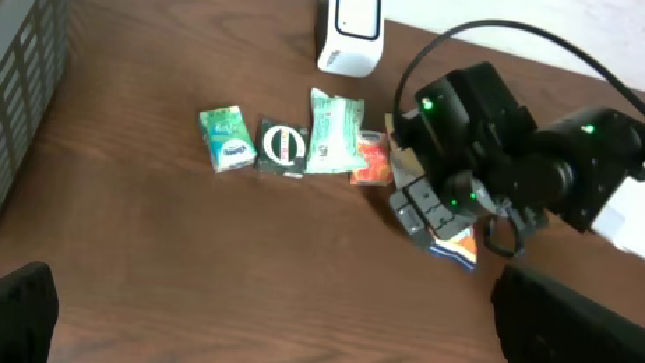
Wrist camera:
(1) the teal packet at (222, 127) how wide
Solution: 52 millimetres.
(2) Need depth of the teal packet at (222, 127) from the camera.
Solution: 557 millimetres.
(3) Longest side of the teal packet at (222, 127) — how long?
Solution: 76 millimetres.
